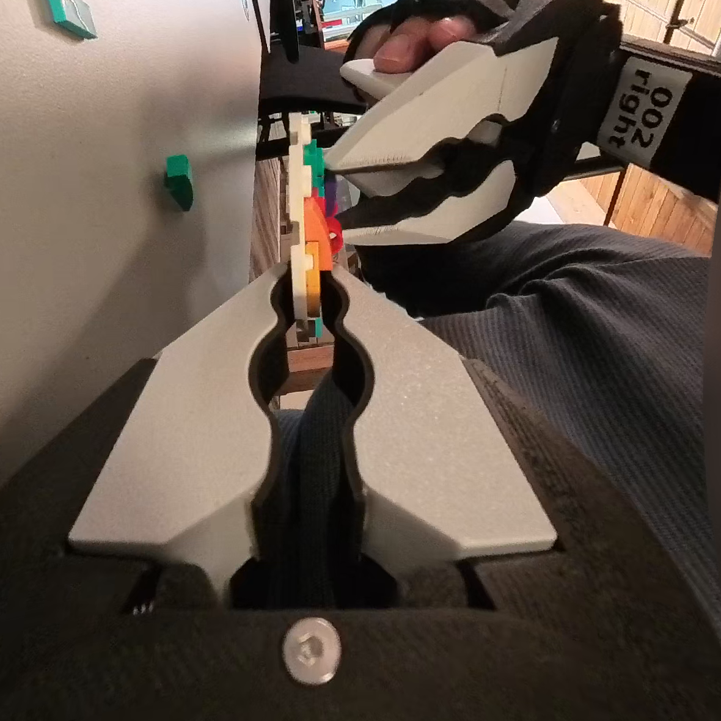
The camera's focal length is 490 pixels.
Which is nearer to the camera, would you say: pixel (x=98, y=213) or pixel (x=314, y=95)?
Pixel (x=98, y=213).

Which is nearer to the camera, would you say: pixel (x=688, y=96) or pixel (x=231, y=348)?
Pixel (x=231, y=348).

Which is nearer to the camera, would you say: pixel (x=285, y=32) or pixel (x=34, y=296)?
Pixel (x=34, y=296).

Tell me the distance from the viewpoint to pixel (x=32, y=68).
9.1 centimetres.

